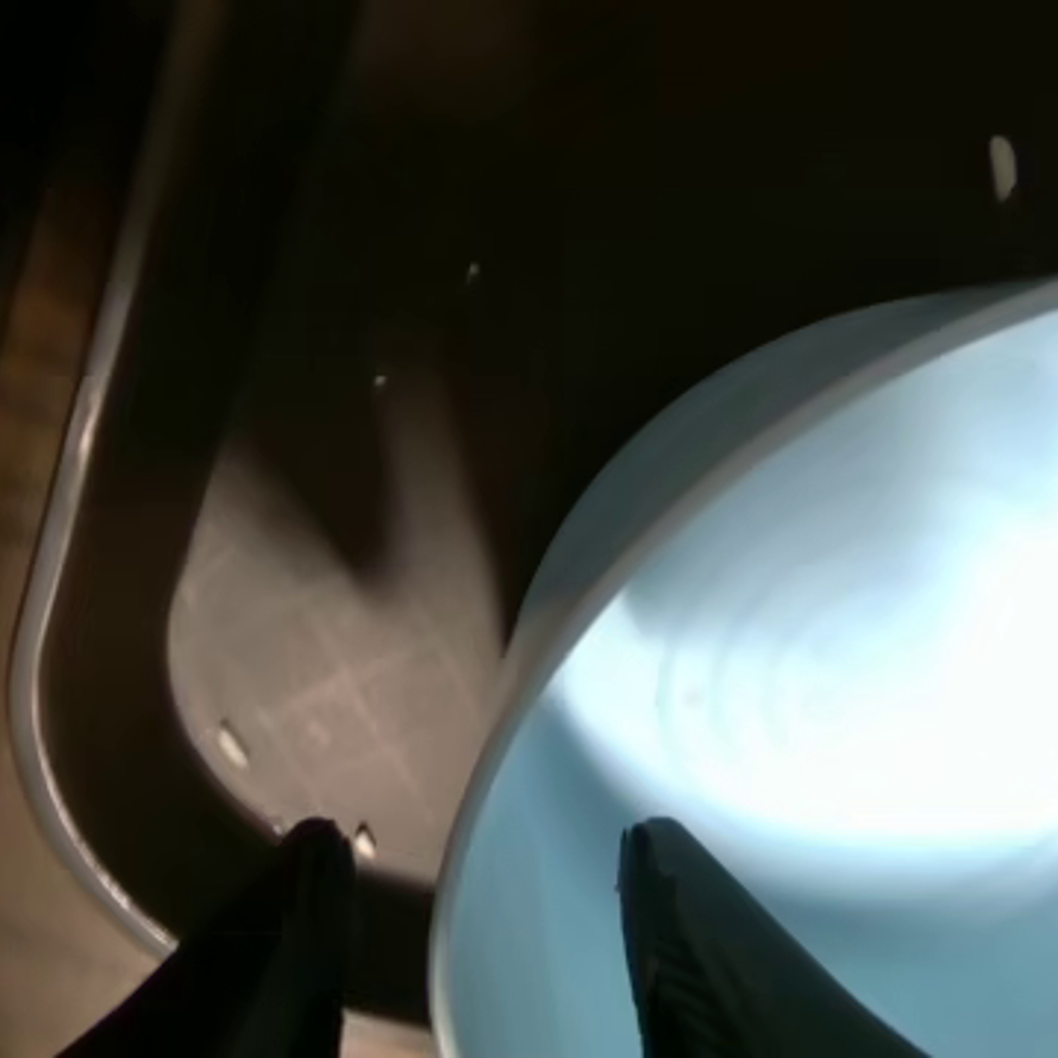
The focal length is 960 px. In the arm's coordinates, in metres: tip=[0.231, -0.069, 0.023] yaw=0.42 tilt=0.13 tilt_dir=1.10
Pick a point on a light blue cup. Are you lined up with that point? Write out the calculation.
Light blue cup: pixel (962, 633)
Spot straight below the gripper: (446, 698)
Gap right in the image ≈ 0.065 m
Gap up in the image ≈ 0.010 m
Image right, in the arm's axes = (cos(yaw), sin(yaw)) = (cos(0.42), sin(0.42)) = (0.913, 0.408)
Image up, in the arm's axes = (-sin(yaw), cos(yaw)) = (-0.408, 0.913)
Move = gap right × image right + gap up × image up = 0.065 × (0.913, 0.408) + 0.010 × (-0.408, 0.913) = (0.055, 0.036) m
Goal = tip + move = (0.231, -0.069) + (0.055, 0.036) = (0.286, -0.033) m
Length of the move = √(0.055² + 0.036²) = 0.066 m
Lined up (within 0.02 m)? 0.066 ≥ 0.02, so no
